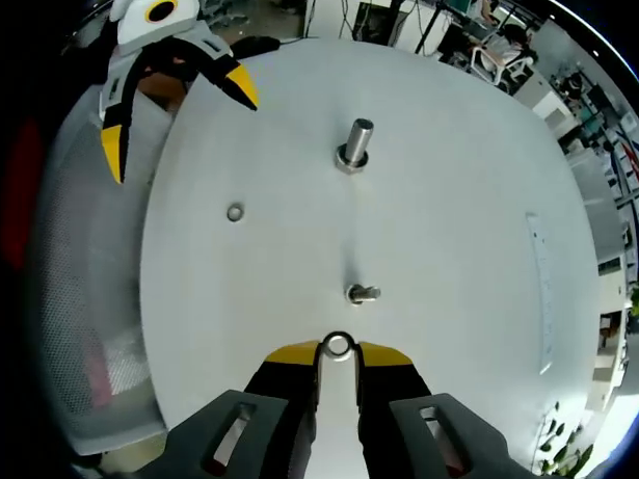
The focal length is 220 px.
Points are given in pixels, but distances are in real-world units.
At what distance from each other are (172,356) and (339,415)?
178mm

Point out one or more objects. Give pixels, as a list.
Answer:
- washer [340,345]

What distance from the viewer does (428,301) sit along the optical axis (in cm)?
20.3

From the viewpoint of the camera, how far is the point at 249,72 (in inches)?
11.20

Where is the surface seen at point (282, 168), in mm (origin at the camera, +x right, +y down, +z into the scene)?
(-41, -77, 230)

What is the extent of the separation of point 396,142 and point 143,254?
0.338 metres

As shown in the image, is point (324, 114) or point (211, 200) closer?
point (211, 200)

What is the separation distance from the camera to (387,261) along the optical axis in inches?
8.31

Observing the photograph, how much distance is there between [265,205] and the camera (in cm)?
21.7

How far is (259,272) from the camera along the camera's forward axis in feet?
0.650

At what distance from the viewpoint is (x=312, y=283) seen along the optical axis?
0.655 ft

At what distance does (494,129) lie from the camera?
30.8 centimetres

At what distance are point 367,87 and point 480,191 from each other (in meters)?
0.238

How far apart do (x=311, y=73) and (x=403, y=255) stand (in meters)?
0.318

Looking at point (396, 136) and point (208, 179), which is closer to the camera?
point (208, 179)

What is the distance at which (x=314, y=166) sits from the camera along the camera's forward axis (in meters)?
0.234

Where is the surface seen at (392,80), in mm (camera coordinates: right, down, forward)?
(126, -287, 304)

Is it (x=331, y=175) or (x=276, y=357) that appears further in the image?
(x=331, y=175)
